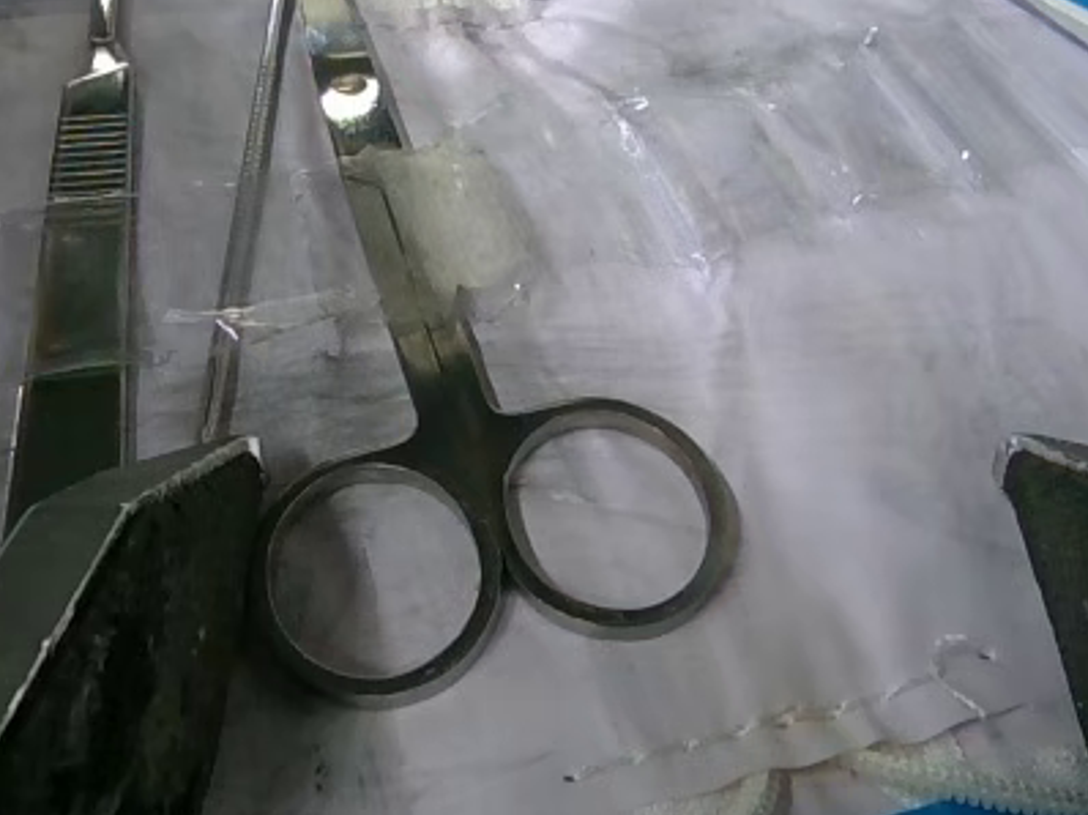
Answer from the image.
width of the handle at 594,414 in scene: 22 mm.
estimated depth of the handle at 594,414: 108 mm.
